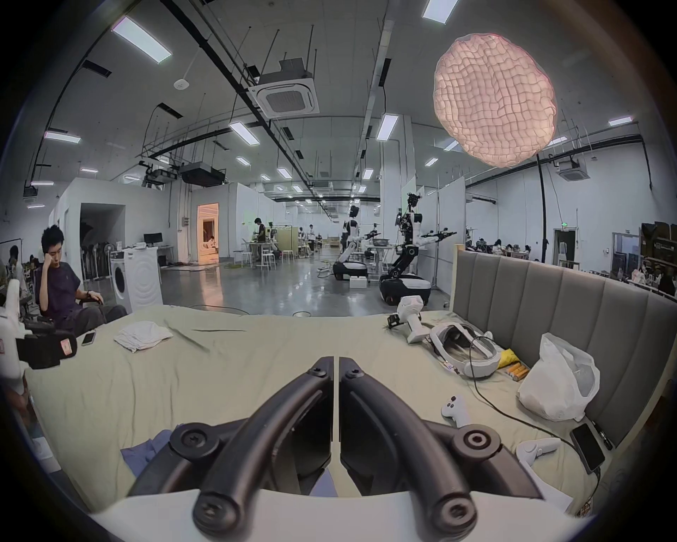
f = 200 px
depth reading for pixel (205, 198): 6.1 meters
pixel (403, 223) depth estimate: 2.6 meters
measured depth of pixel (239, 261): 6.1 meters
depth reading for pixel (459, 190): 2.3 meters
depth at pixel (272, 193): 7.4 meters
